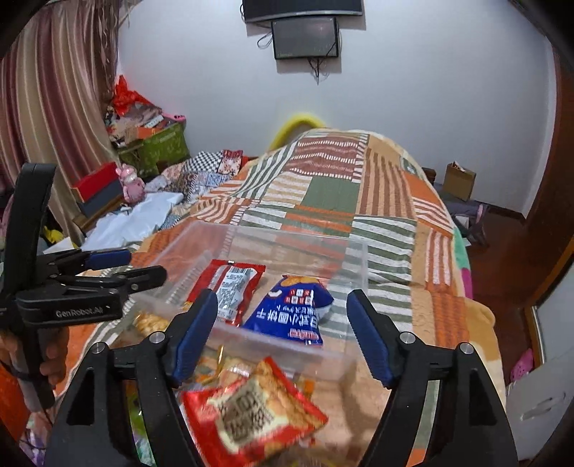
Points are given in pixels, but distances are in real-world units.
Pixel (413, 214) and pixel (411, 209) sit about 2 cm from each other.
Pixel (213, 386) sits 18 cm from the camera.
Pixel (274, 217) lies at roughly 41 cm from the camera.
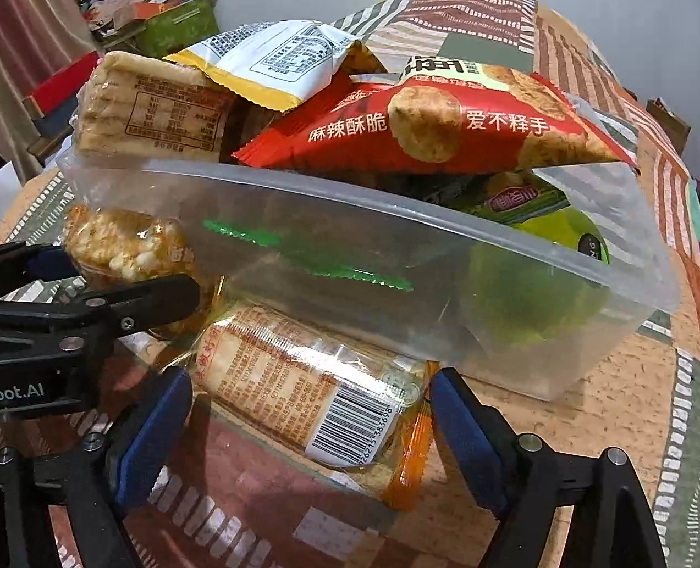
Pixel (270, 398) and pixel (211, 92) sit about 11 cm from each other.
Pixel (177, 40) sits 109 cm from the camera.
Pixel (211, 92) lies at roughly 10 cm from the camera.
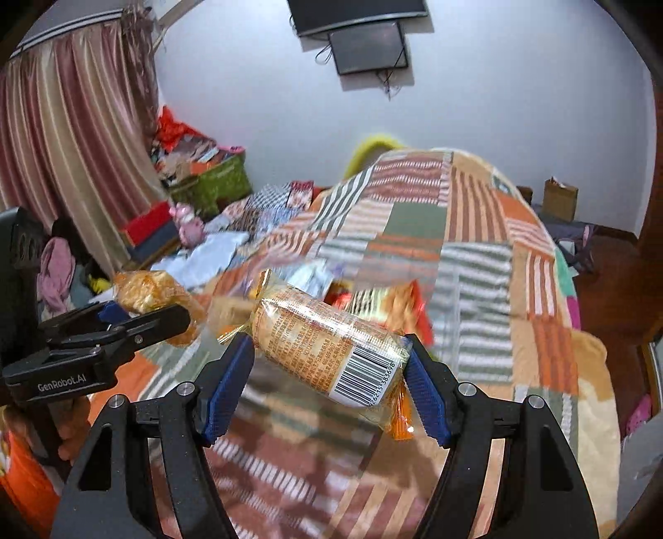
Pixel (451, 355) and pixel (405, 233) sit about 25 cm from each other.
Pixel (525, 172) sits 110 cm from the camera.
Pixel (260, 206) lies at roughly 108 cm from the camera.
